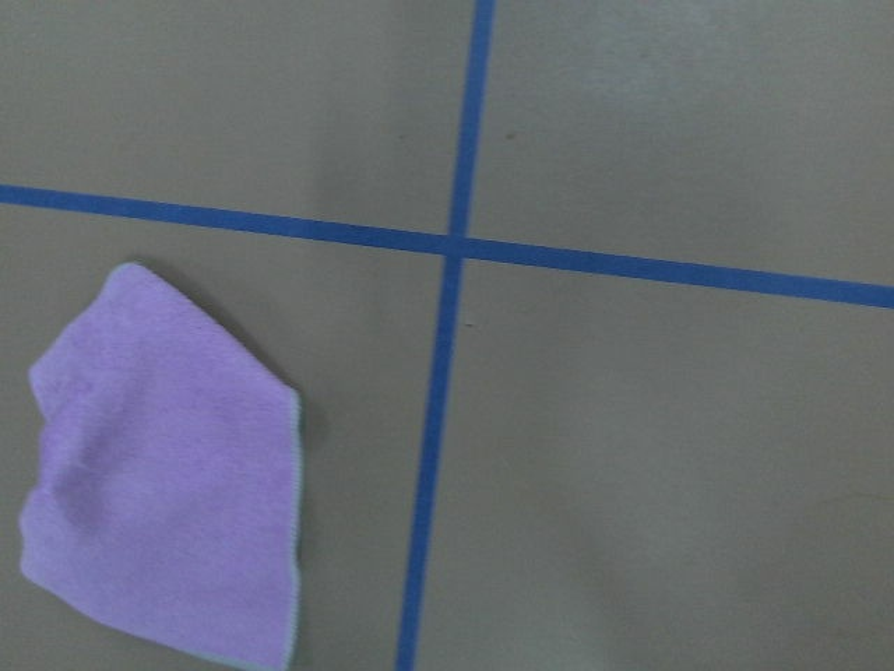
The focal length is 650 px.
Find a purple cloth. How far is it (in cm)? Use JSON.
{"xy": [159, 520], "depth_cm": 33.1}
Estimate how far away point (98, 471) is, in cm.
32.5
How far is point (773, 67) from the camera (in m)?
0.299
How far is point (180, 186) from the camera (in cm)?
34.5
